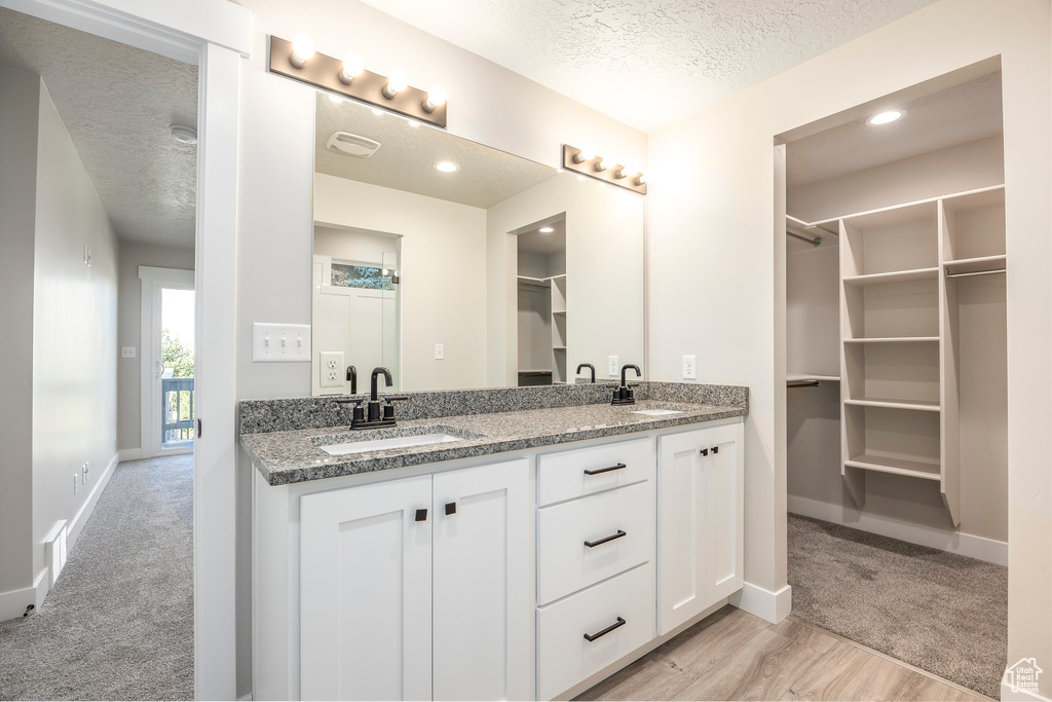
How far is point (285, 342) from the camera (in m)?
1.522
